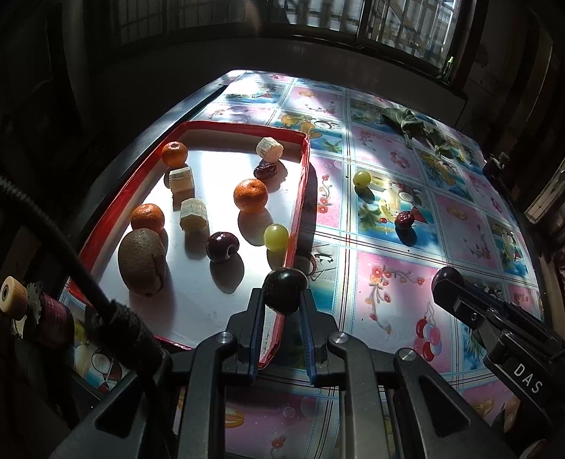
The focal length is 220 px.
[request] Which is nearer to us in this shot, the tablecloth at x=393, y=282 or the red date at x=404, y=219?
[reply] tablecloth
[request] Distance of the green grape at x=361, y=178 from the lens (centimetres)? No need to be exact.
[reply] 27
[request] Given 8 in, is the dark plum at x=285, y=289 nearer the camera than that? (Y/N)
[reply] Y.
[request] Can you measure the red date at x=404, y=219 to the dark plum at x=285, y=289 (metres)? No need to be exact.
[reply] 0.19
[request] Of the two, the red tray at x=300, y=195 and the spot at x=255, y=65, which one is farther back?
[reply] spot at x=255, y=65
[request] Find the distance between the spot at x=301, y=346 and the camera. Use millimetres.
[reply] 164
